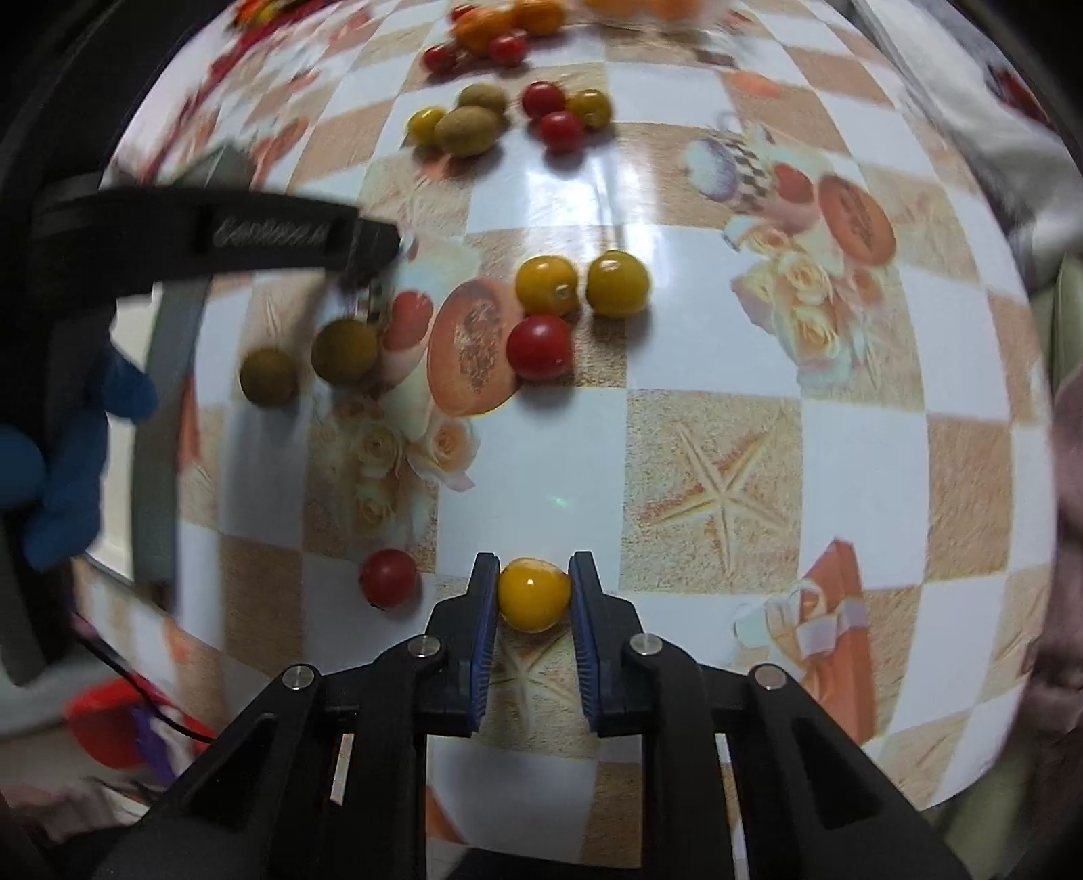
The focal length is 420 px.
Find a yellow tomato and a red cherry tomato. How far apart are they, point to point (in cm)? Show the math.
Yellow tomato: at (532, 587), depth ≈ 10.8 cm
Red cherry tomato: at (539, 343), depth ≈ 12.2 cm
Gap across the image ≈ 6.9 cm
Depth gap = 12.2 - 10.8 = 1.4 cm
Total distance = √(gap across the image² + depth gap²) = √(6.9² + 1.4²) = 7.0 cm
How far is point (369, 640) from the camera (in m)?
0.143
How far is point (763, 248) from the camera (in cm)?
12.5
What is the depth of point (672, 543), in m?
0.126
